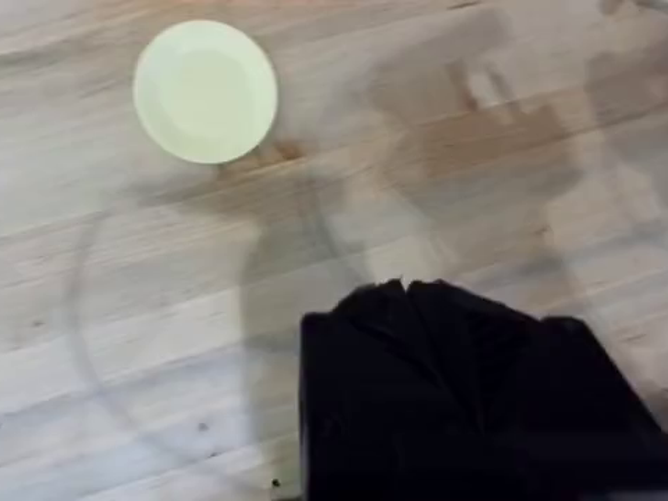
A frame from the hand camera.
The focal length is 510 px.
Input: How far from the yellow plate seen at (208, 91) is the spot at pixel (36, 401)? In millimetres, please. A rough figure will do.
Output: 293
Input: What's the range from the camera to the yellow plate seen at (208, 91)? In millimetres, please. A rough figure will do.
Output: 411
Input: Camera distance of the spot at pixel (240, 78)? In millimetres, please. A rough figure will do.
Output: 414
